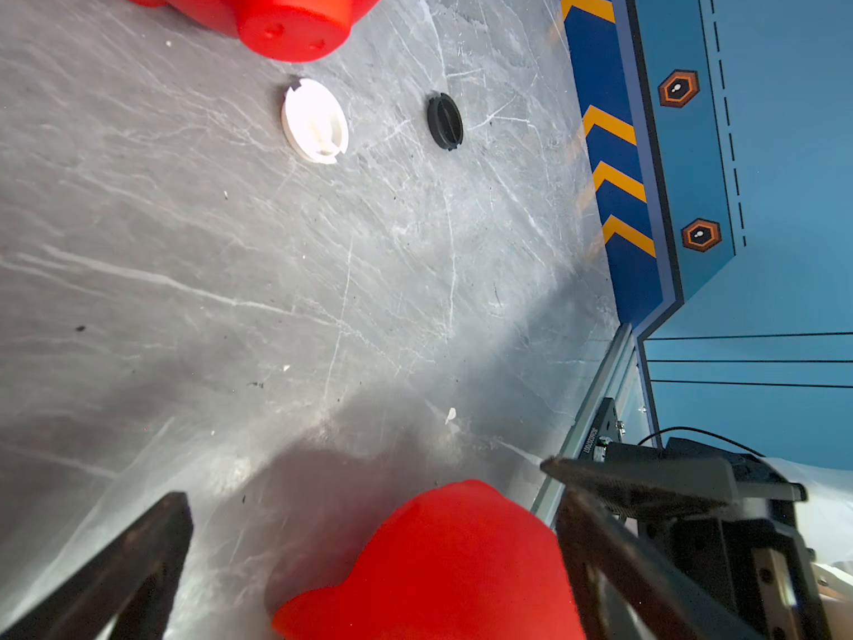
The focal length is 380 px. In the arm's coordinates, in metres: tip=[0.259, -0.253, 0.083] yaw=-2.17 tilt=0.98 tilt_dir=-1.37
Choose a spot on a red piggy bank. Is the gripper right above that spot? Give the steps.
Red piggy bank: at (290, 12)
Going straight down, the gripper lands at: (244, 463)
Gap right in the picture ~ -0.026 m (measured in the arm's xy plane; from this camera angle, the point appears right of the landing spot)
Gap up in the picture ~ 0.124 m
Picture right, in the arm's axes = (cos(yaw), sin(yaw)) = (cos(-2.17), sin(-2.17)) = (-0.564, -0.826)
Picture up, in the arm's axes = (-sin(yaw), cos(yaw)) = (0.826, -0.564)
Move = gap right * picture right + gap up * picture up = -0.026 * (-0.564, -0.826) + 0.124 * (0.826, -0.564) = (0.117, -0.048) m
Goal = tip + move = (0.259, -0.253) + (0.117, -0.048) = (0.376, -0.301) m
Length of the move = sqrt(0.117**2 + (-0.048)**2) = 0.126 m
Lined up (within 0.02 m)? 0.126 >= 0.02, so no
